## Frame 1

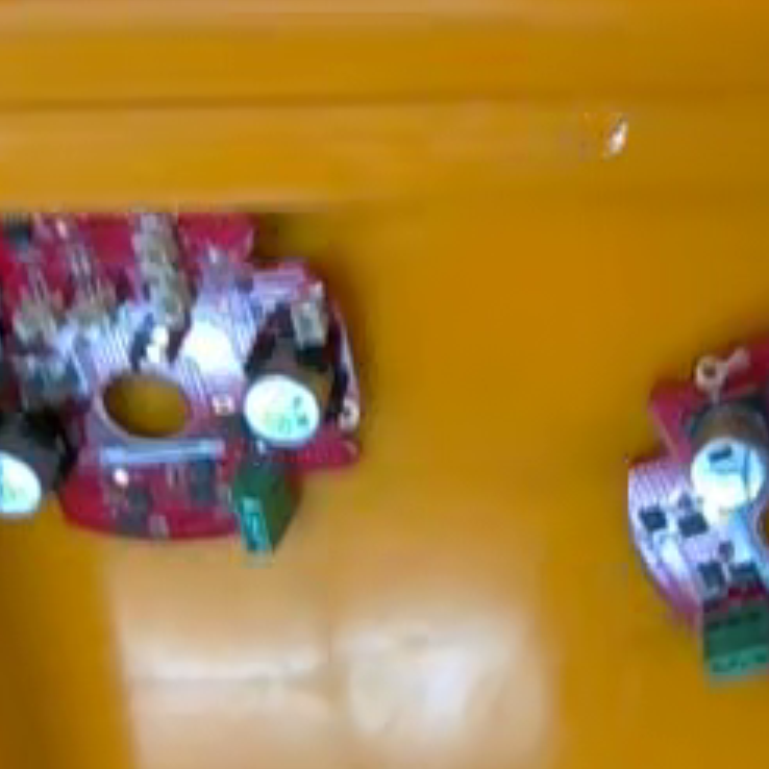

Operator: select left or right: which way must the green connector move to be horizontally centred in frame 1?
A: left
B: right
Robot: B
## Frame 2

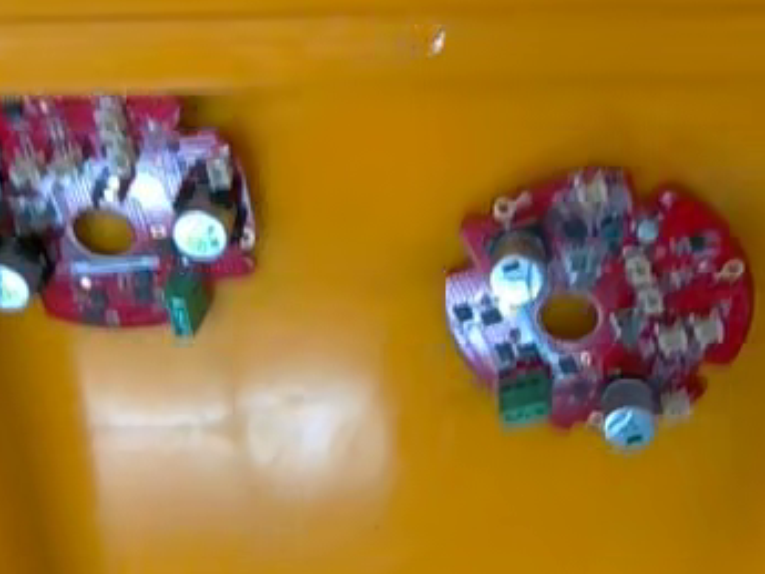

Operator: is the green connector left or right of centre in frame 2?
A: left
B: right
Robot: A
